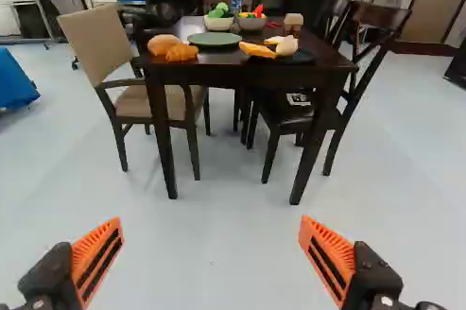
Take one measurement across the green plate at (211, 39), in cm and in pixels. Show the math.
True span ≈ 23.7 cm
Edge pixels: (188, 39), (241, 39)
Span in the image = 241 - 188 = 53 px
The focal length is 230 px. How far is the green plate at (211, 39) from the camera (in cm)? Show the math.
Depth = focal length × true span / span in the image = 230 × 23.7 / 53 = 102.8 cm
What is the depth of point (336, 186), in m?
1.365
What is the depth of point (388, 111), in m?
2.107
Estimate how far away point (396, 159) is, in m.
1.564
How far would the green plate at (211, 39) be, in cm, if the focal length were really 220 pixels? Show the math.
Depth = focal length × true span / span in the image = 220 × 23.7 / 53 = 98.4 cm
